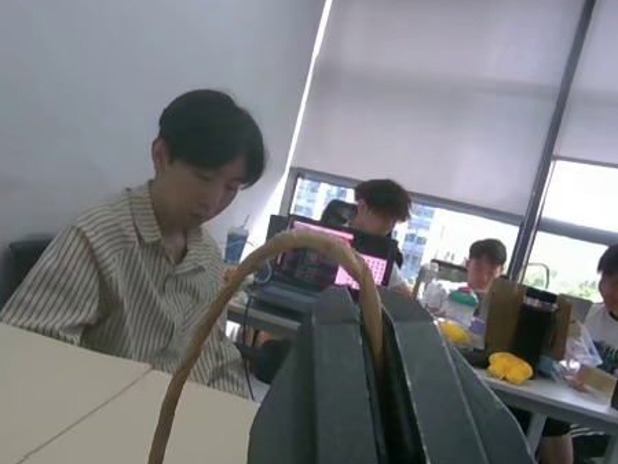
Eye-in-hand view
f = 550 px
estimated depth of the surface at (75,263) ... 92.9 cm
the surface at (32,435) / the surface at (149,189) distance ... 59.8 cm
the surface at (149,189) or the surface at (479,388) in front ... The surface at (479,388)
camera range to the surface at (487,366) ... 125.5 cm
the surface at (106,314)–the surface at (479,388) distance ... 98.5 cm
